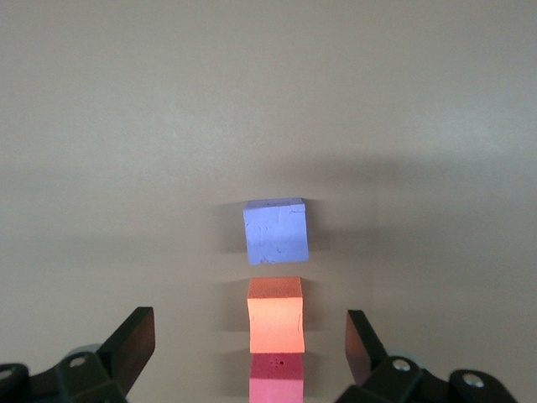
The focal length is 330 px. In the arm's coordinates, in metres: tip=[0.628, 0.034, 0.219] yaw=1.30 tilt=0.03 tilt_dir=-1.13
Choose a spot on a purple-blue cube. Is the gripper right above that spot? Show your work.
Purple-blue cube: at (274, 222)
Spot straight below the gripper: (265, 248)
Gap right in the picture: about 0.010 m
Gap up in the picture: about 0.027 m
Picture right, in the arm's axes = (cos(yaw), sin(yaw)) = (cos(1.30), sin(1.30)) = (0.267, 0.964)
Picture up, in the arm's axes = (-sin(yaw), cos(yaw)) = (-0.964, 0.267)
Move = gap right * picture right + gap up * picture up = 0.010 * (0.267, 0.964) + 0.027 * (-0.964, 0.267) = (-0.023, 0.017) m
Target = tip + move = (0.628, 0.034) + (-0.023, 0.017) = (0.605, 0.051) m
Length of the move = sqrt((-0.023)^2 + 0.017^2) = 0.029 m
Lined up (within 0.02 m)? 0.029 >= 0.02, so no
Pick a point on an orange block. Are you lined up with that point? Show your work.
Orange block: at (274, 297)
Spot straight below the gripper: (265, 248)
Gap right in the picture: about 0.009 m
Gap up in the picture: about -0.057 m
Picture right, in the arm's axes = (cos(yaw), sin(yaw)) = (cos(1.30), sin(1.30)) = (0.267, 0.964)
Picture up, in the arm's axes = (-sin(yaw), cos(yaw)) = (-0.964, 0.267)
Move = gap right * picture right + gap up * picture up = 0.009 * (0.267, 0.964) + (-0.057) * (-0.964, 0.267) = (0.057, -0.007) m
Target = tip + move = (0.628, 0.034) + (0.057, -0.007) = (0.685, 0.027) m
Length of the move = sqrt(0.057^2 + (-0.007)^2) = 0.057 m
Lined up (within 0.02 m)? 0.057 >= 0.02, so no
